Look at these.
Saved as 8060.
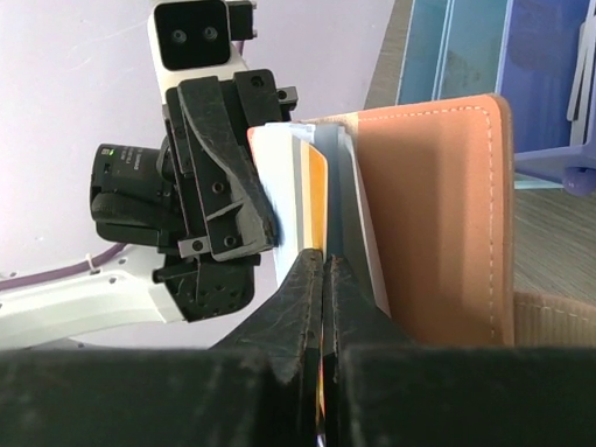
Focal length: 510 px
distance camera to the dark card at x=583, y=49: 30.1 cm
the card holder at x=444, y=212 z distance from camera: 11.9 cm
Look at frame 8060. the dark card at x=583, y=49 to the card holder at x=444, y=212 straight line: 25.7 cm
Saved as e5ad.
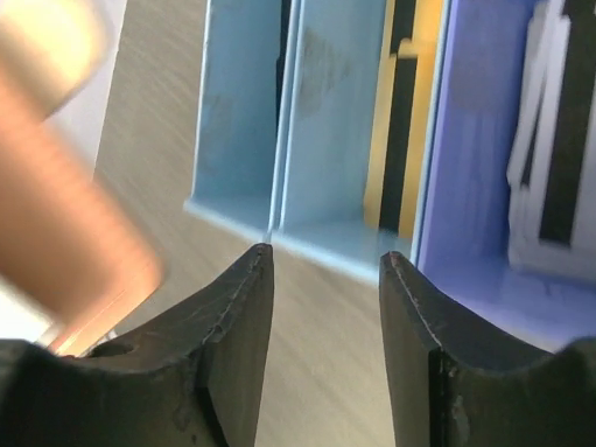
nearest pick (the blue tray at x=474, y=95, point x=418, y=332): point x=418, y=332
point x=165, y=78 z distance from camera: 44.1 cm
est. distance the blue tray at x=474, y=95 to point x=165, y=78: 33.0 cm
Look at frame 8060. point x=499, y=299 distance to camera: 10.8 cm
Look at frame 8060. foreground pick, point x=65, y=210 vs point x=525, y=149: point x=525, y=149
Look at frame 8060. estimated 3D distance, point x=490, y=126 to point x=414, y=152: 2.2 cm
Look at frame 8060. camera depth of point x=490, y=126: 10.7 cm
